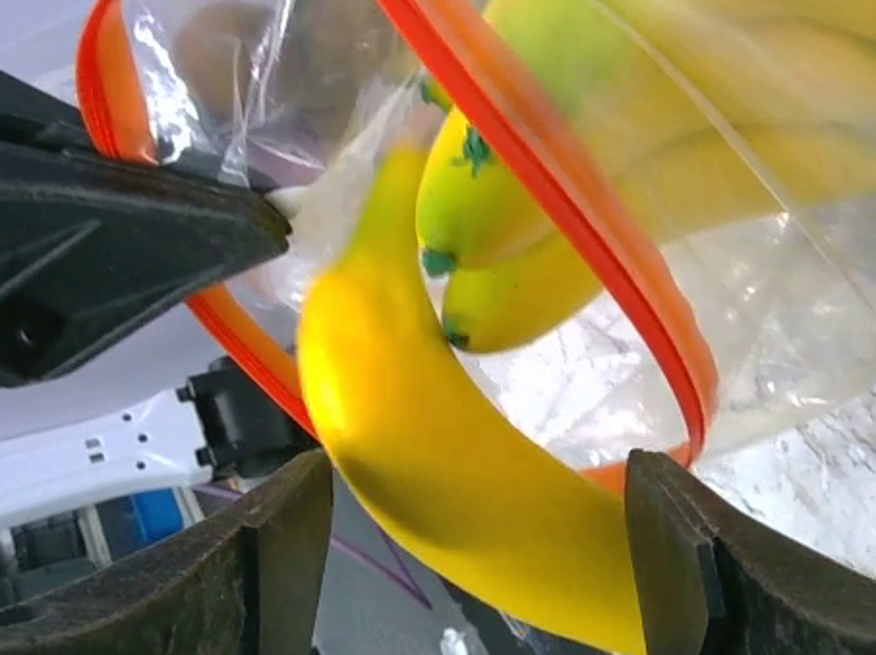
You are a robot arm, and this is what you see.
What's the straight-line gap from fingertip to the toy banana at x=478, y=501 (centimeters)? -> 1.4
